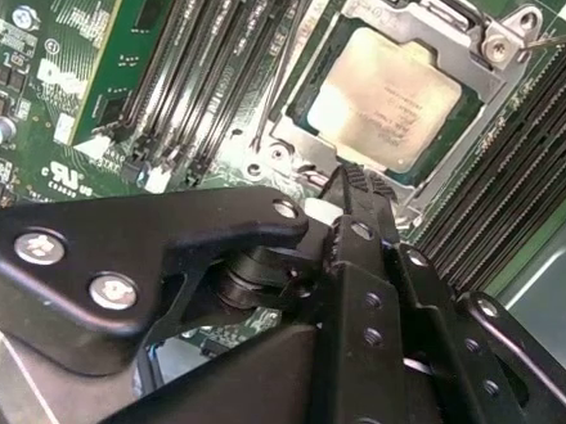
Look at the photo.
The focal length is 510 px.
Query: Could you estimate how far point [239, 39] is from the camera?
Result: 17.6 cm.
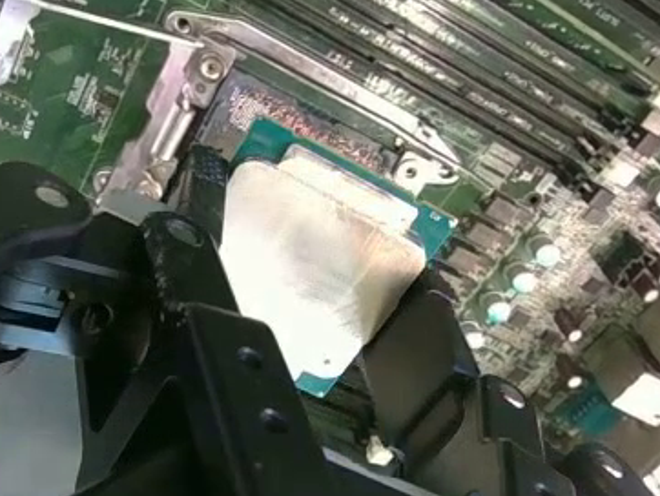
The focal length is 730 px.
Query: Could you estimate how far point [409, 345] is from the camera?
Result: 14.2 cm.
